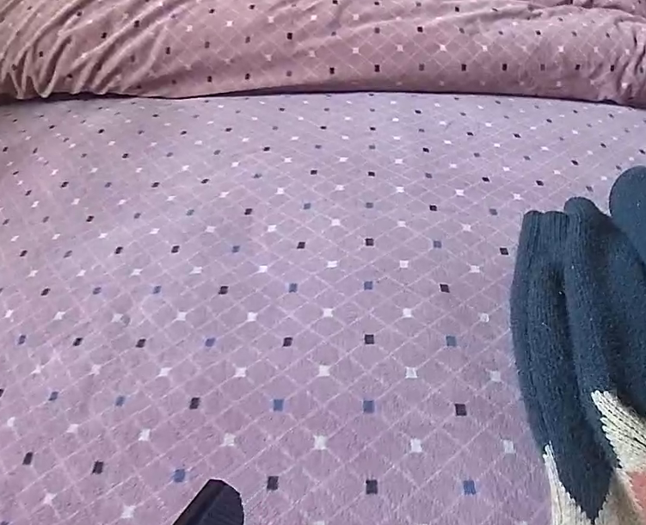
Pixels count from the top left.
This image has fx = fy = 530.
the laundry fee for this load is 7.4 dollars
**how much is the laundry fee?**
7.4 dollars

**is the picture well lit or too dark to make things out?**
well lit, a little soft

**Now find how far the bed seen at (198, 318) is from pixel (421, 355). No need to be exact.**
roughly 154 mm

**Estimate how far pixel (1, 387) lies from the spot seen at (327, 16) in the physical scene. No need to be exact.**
roughly 532 mm

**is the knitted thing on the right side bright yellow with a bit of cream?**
no, it's mostly dark blue-green with some cream.

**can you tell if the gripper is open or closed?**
can't tell, only a dark tip shows

